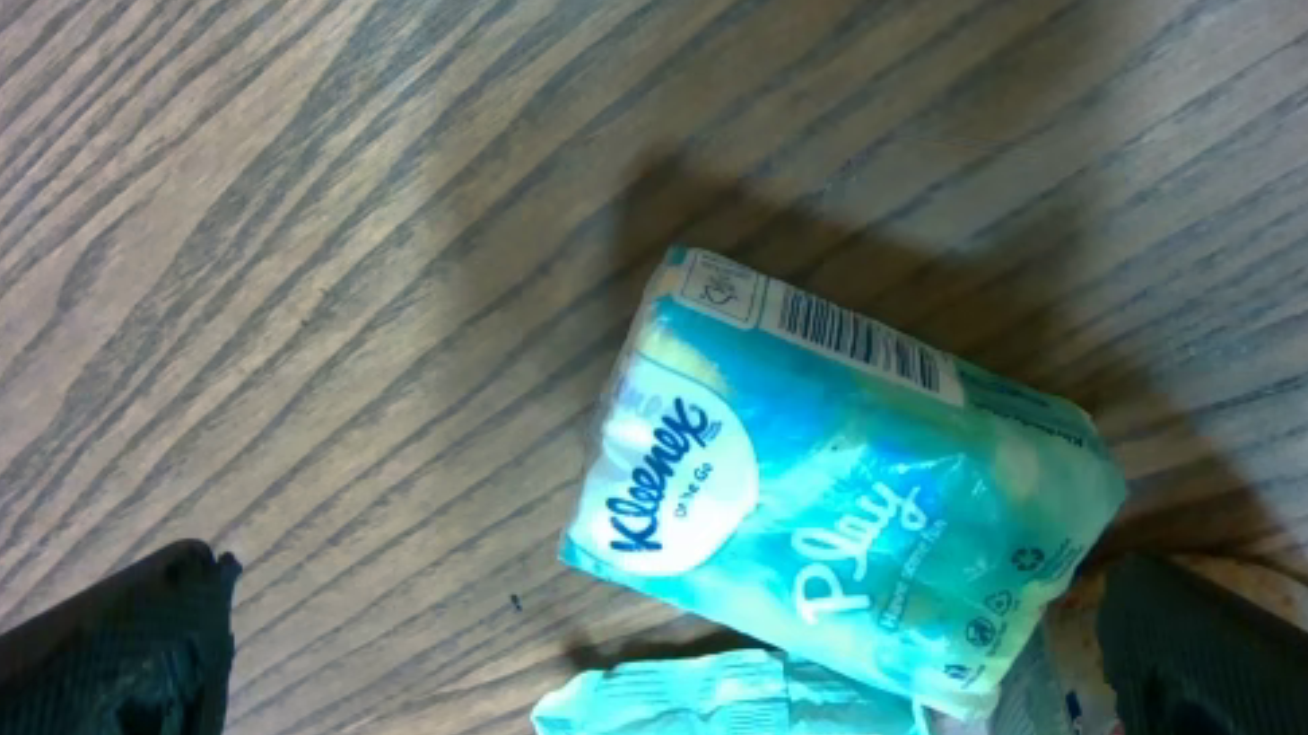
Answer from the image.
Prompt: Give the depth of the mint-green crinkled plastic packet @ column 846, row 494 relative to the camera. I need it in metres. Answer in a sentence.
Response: The depth of the mint-green crinkled plastic packet @ column 846, row 494 is 0.127 m.

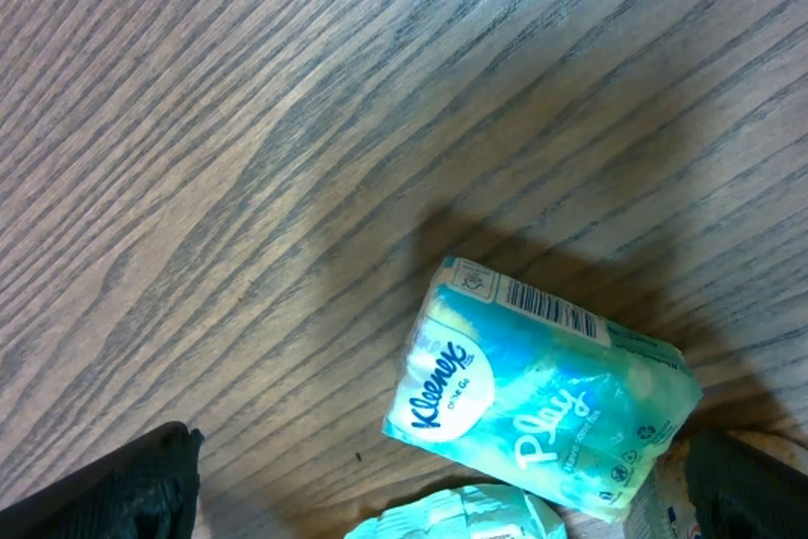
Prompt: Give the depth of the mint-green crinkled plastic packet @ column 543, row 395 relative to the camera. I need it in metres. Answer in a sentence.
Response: The depth of the mint-green crinkled plastic packet @ column 543, row 395 is 0.127 m.

